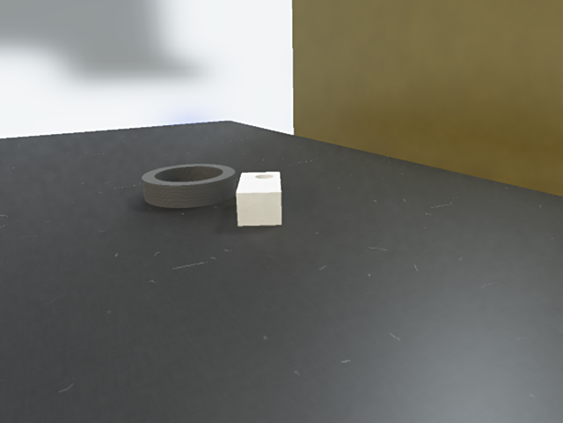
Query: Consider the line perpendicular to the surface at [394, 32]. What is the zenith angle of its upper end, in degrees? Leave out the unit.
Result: 90
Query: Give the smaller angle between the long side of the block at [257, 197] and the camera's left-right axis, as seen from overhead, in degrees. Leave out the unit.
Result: 89
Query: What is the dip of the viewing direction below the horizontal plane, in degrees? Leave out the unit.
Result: 18
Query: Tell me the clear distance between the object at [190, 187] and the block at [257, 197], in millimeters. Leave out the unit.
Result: 19
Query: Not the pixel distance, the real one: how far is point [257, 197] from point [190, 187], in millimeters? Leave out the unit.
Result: 91
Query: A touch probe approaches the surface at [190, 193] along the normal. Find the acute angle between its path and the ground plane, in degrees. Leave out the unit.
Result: 0
